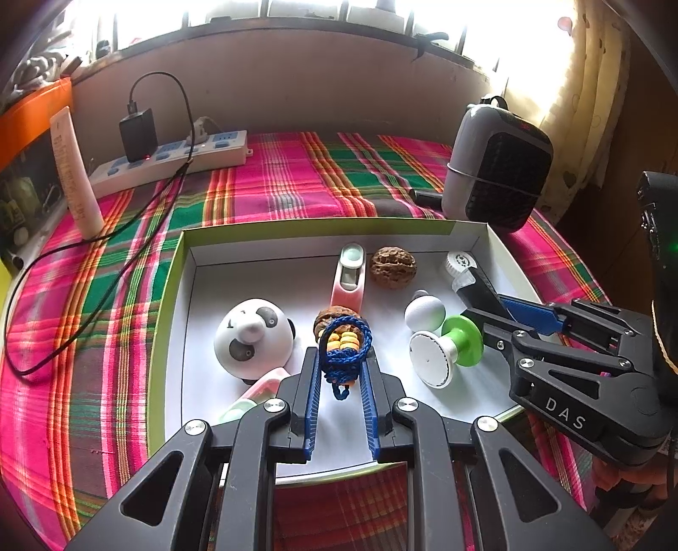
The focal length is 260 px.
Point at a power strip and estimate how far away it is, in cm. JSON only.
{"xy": [169, 161], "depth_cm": 24.2}
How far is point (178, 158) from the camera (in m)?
0.244
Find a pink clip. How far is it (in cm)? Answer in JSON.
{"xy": [349, 280], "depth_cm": 15.6}
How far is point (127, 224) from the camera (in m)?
0.194
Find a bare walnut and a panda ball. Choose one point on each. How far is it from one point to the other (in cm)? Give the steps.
Bare walnut: pixel (392, 267), depth ≈ 16.3 cm
Panda ball: pixel (252, 337), depth ≈ 12.3 cm
Offset in the image plane ≈ 8.6 cm
Depth offset = 16.3 − 12.3 = 4.0 cm
Total distance = √(offset in the image plane² + depth offset²) = √(8.6² + 4.0²) = 9.5 cm
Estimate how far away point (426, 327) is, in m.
0.150
